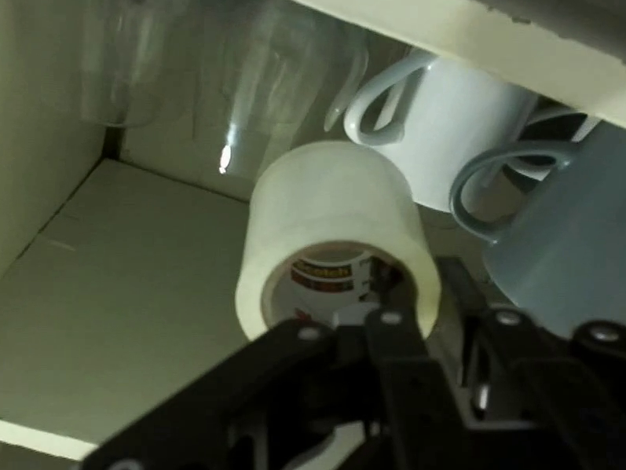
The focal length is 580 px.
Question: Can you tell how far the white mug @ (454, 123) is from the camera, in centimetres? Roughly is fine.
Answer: 32 cm

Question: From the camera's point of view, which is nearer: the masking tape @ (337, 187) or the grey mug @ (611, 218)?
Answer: the masking tape

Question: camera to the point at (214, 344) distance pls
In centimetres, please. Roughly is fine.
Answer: 42 cm

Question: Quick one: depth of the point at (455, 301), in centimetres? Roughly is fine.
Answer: 14 cm

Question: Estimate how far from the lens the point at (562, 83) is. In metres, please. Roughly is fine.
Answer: 0.21 m

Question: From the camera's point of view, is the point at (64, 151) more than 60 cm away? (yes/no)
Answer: no

